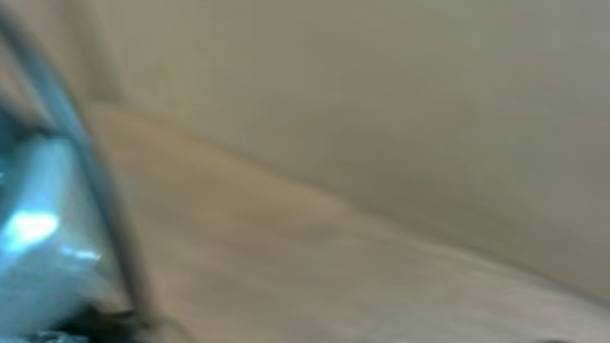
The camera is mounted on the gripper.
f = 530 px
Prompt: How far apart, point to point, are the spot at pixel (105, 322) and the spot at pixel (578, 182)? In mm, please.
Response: 438

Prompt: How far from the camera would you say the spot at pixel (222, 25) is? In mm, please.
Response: 619

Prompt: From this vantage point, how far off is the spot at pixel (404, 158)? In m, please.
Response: 0.595

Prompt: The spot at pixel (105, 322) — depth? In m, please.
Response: 0.199

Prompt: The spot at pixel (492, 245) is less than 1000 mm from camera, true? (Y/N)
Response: Y

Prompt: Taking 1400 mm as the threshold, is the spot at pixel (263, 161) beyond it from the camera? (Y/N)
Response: N

